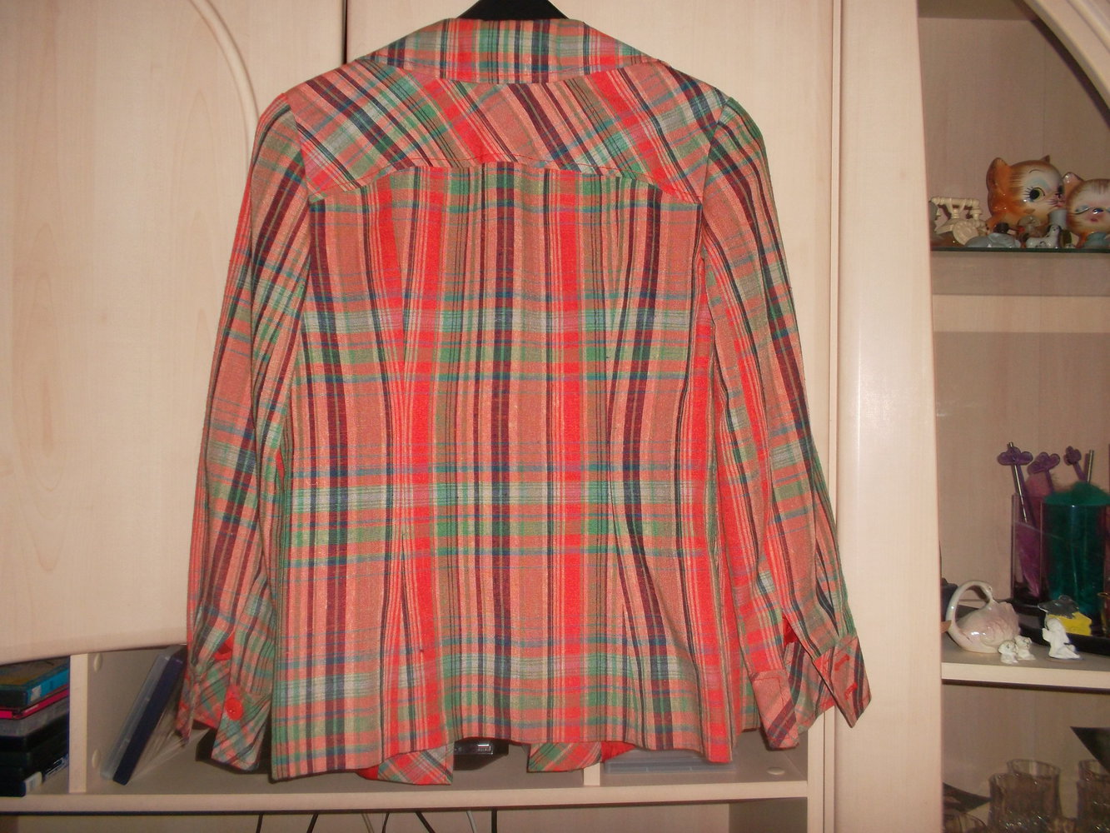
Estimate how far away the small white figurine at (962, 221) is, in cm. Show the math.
Opposite edges: (931, 221), (985, 221)
Physical span ≈ 5.9 cm
Apparent span = 985 − 931 = 54 px
Focal length ≈ 900 px
Distance from the camera = focal length × physical span / apparent span = 900 × 5.9 / 54 = 98.3 cm
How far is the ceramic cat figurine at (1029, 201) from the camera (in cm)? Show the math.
Opposite edges: (1021, 161), (1021, 237)
Physical span ≈ 8.4 cm
Apparent span = 237 − 161 = 76 px
Distance from the camera = focal length × physical span / apparent span = 900 × 8.4 / 76 = 99.5 cm
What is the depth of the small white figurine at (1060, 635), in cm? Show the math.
Opposite edges: (1047, 615), (1071, 660)
Physical span ≈ 5.5 cm
Apparent span = √((1071 − 1047)² + (660 − 615)²) = 51 px
Distance from the camera = focal length × physical span / apparent span = 900 × 5.5 / 51 = 97.1 cm
